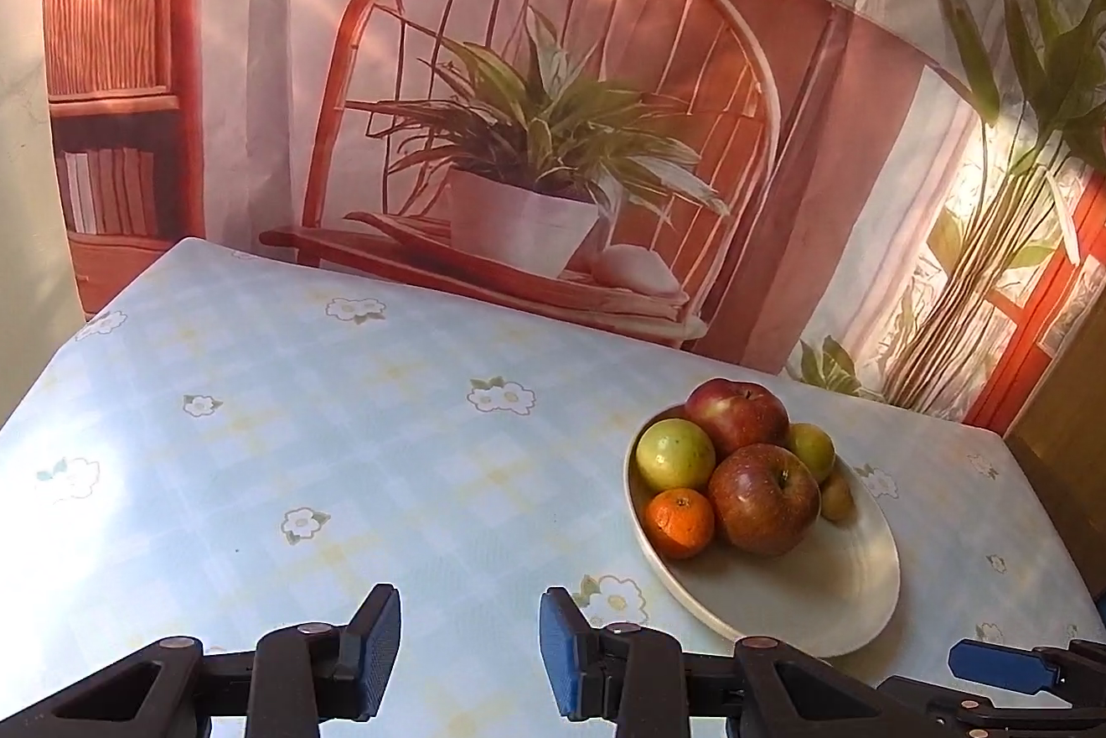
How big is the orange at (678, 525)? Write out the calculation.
True span ≈ 3.7 cm
Opposite edges: (674, 490), (683, 557)
Span in the image = √((683 − 674)² + (557 − 490)²) = 68 px
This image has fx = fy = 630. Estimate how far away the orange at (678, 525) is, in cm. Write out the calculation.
Depth = focal length × true span ÷ span in the image = 630 × 3.7 ÷ 68 = 34.3 cm
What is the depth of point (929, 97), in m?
0.391
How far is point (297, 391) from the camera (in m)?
0.393
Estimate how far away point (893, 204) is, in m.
0.481
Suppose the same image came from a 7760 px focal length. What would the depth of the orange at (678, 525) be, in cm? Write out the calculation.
Depth = focal length × true span ÷ span in the image = 7760 × 3.7 ÷ 68 = 422.2 cm
